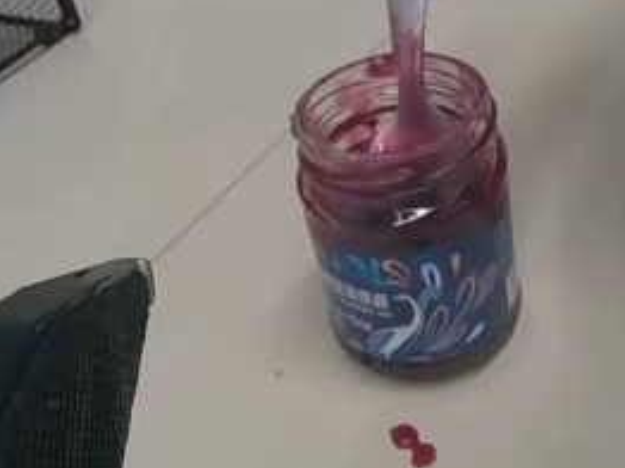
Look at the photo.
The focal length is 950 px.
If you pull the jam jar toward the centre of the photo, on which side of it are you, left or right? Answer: Left
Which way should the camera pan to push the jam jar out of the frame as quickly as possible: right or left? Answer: Left
